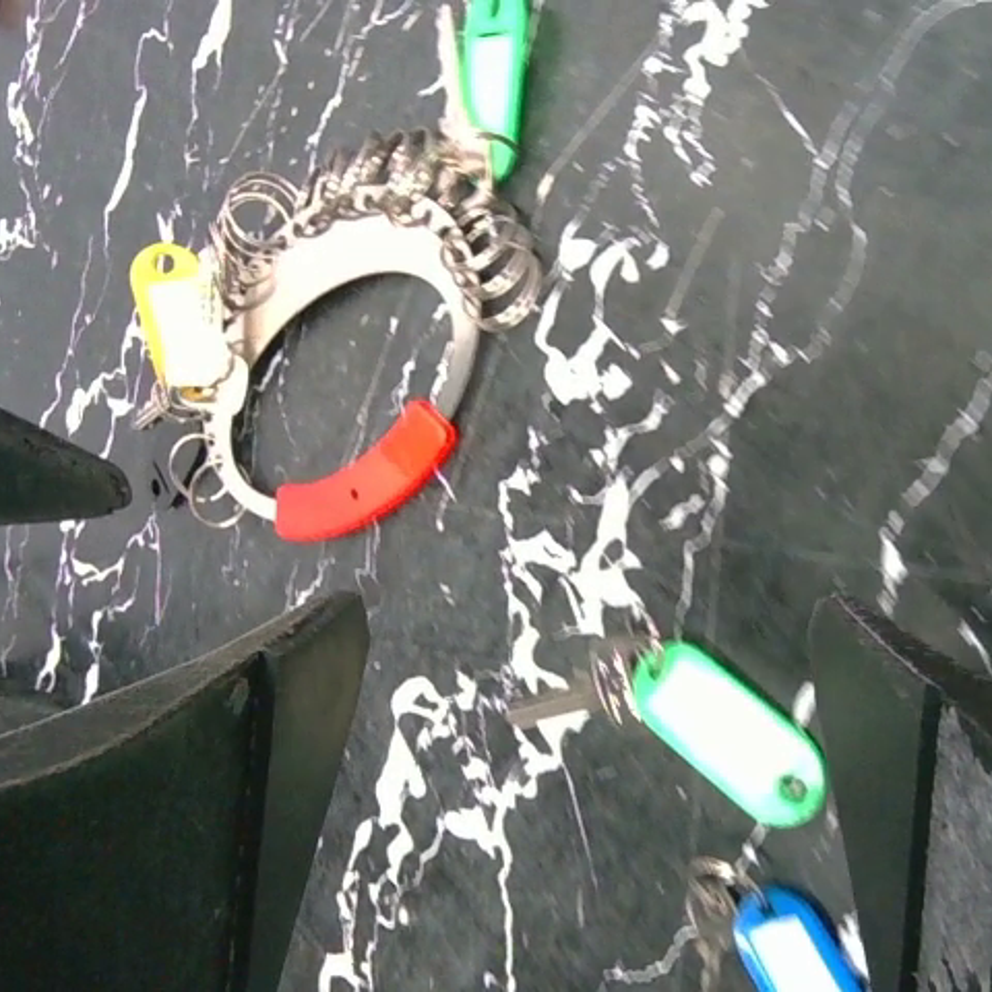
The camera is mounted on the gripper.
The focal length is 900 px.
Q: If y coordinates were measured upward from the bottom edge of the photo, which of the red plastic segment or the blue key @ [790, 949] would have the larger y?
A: The red plastic segment
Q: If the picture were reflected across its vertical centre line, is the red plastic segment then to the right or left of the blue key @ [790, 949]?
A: Right
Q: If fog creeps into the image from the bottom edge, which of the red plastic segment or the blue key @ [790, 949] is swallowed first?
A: The blue key
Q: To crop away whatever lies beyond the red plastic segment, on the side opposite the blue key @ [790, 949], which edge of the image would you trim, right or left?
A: Left
